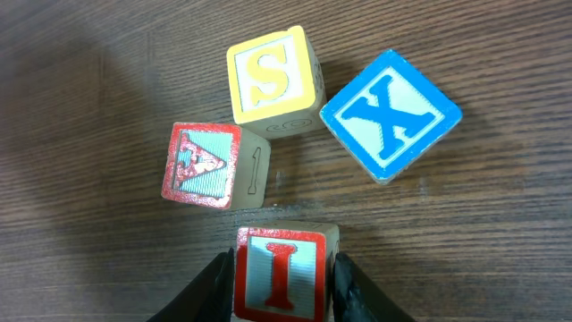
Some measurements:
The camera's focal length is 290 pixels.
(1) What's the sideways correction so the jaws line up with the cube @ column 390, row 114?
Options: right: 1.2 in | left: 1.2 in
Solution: right: 1.2 in
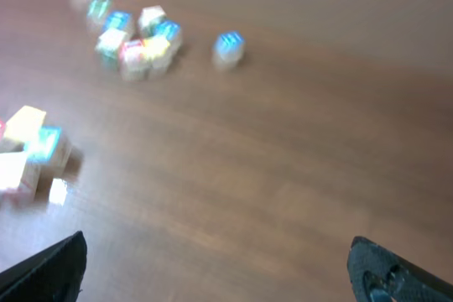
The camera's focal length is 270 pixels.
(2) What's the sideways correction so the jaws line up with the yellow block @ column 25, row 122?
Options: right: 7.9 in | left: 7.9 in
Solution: left: 7.9 in
